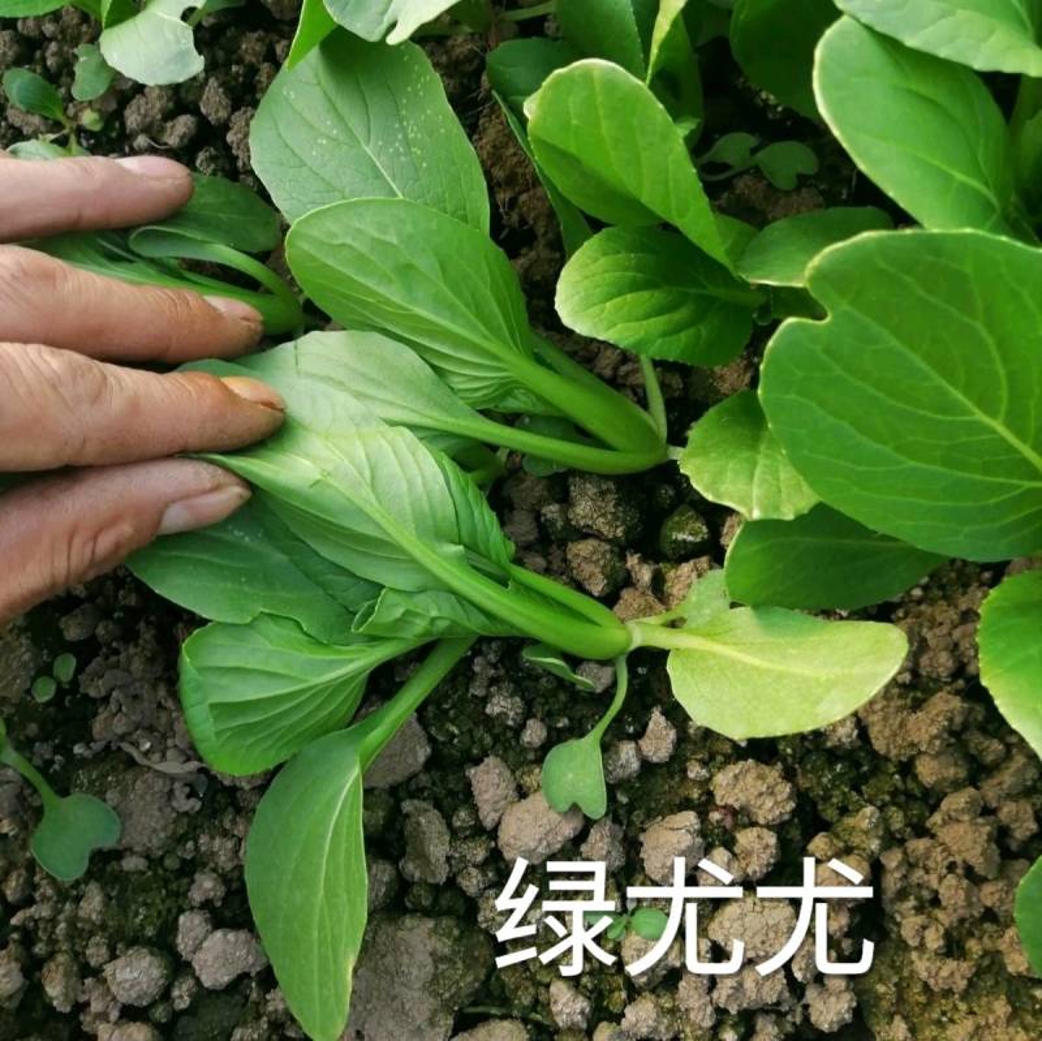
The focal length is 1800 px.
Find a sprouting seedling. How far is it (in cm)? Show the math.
Position in the image: (584, 761)
Endpoints: (562, 812), (625, 661)
Size in pixels = √((625 − 562)² + (812 − 661)²) = 164 px
True size ≈ 2.5 cm
Distance = focal length × true size ÷ size in pixels = 1800 × 2.5 ÷ 164 = 27.4 cm
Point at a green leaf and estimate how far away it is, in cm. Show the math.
Position in the image: (417, 288)
Endpoints: (302, 218), (529, 358)
Size in pixels = √((529 − 302)² + (358 − 218)²) = 267 px
True size ≈ 3.9 cm
Distance = focal length × true size ÷ size in pixels = 1800 × 3.9 ÷ 267 = 26.3 cm
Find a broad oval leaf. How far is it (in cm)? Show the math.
Position in the image: (365, 134)
Endpoints: (258, 108), (479, 166)
Size in pixels = √((479 − 258)² + (166 − 108)²) = 228 px
True size ≈ 3.5 cm
Distance = focal length × true size ÷ size in pixels = 1800 × 3.5 ÷ 228 = 27.6 cm
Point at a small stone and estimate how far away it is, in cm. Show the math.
Position in the image: (537, 829)
Endpoints: (499, 839), (582, 816)
Size in pixels = √((582 − 499)² + (839 − 816)²) = 86 px
True size ≈ 1.4 cm
Distance = focal length × true size ÷ size in pixels = 1800 × 1.4 ÷ 86 = 29.3 cm
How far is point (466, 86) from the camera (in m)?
0.304
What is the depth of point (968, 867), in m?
0.271
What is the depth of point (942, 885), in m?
0.270
